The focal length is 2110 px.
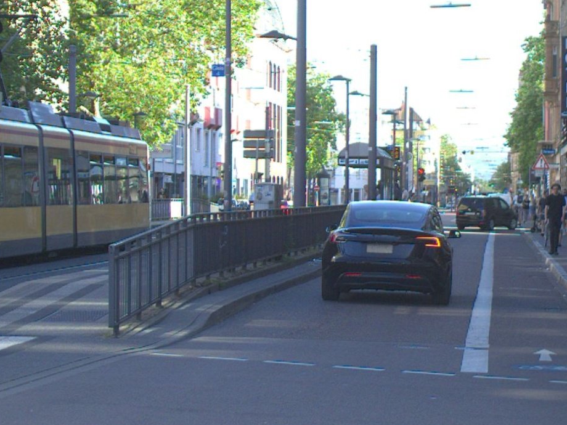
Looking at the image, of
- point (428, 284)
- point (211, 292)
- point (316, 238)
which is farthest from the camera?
point (316, 238)

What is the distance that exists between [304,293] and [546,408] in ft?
46.6

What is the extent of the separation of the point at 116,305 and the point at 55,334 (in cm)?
298

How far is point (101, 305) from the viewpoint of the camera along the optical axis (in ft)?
81.6

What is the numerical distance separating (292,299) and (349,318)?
3.08 meters

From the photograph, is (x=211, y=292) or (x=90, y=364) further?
(x=211, y=292)

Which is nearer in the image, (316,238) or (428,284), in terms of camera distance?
(428,284)

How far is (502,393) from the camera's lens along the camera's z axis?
56.8 feet

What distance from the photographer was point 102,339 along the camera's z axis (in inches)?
838

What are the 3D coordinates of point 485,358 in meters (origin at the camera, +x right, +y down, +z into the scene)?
(1.99, 1.43, 20.82)

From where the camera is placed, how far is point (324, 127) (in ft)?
149

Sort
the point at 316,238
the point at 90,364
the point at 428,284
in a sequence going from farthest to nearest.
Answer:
the point at 316,238, the point at 428,284, the point at 90,364

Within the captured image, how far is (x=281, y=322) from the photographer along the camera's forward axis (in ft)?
81.7

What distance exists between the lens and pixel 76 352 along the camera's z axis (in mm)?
19720

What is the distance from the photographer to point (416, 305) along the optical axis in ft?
92.9

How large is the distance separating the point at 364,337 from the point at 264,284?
6.23 metres

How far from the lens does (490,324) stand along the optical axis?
25470mm

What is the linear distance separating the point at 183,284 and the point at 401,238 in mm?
4461

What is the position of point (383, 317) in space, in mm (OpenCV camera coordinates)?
(1244, 1305, 26378)

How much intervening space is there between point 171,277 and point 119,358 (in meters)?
5.37

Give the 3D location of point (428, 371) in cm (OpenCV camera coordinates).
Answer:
(131, 143, 1905)

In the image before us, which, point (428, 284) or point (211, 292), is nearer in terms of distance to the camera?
point (211, 292)

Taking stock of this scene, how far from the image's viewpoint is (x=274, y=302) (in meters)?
28.3
